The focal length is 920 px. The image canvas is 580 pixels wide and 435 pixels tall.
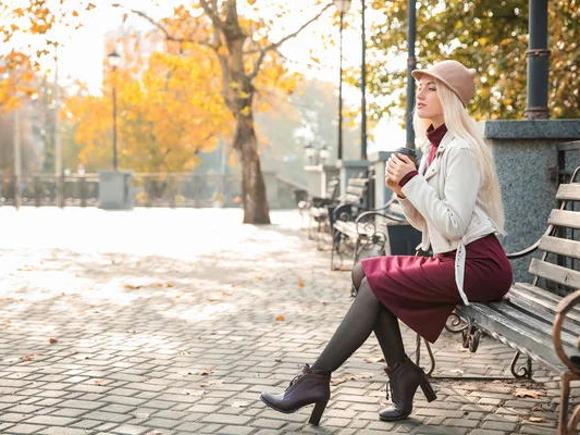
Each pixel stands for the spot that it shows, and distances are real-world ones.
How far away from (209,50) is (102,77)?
2026 cm

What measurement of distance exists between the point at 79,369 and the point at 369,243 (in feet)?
17.8

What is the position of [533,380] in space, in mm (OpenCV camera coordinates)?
(1398, 933, 5300)

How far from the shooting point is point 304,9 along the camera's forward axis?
22190mm

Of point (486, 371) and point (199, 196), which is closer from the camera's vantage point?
point (486, 371)

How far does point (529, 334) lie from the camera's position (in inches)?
151

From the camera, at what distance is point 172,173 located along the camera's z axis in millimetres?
46032

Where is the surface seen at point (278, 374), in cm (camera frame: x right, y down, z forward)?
(-7, 94, 552)

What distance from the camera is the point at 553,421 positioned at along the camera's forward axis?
4.43 metres

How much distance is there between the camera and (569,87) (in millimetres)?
14594

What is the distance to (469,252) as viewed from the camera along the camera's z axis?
4317mm

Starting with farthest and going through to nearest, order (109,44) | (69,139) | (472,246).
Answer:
1. (69,139)
2. (109,44)
3. (472,246)

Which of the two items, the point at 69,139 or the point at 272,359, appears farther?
the point at 69,139

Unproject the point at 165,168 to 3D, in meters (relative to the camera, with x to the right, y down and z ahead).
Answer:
(-6.51, -2.60, 48.43)

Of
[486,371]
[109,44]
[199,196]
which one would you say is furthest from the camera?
[199,196]

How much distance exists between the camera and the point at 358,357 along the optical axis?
19.8 ft

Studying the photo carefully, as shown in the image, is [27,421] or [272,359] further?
[272,359]

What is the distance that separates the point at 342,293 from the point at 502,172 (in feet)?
10.4

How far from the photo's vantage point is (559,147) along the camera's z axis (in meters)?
6.53

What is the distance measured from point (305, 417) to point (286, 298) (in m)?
4.52

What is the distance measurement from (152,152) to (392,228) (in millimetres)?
41970

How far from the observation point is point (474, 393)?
5.02 m

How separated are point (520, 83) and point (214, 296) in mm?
8314
